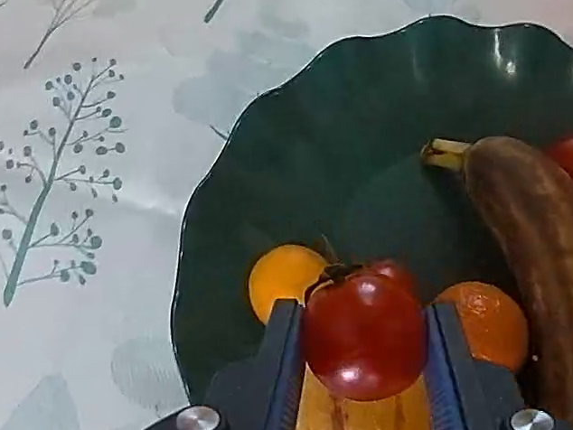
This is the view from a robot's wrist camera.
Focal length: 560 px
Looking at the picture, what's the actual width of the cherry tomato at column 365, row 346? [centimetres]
I'd put it at 2.5 centimetres.
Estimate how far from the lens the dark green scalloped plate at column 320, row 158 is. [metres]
0.227 metres, roughly.
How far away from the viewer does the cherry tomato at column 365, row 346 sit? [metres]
Maybe 0.107 metres.
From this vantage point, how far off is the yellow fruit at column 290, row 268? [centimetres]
18.7 centimetres or so.
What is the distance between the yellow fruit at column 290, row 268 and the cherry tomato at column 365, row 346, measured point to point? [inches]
3.3 inches
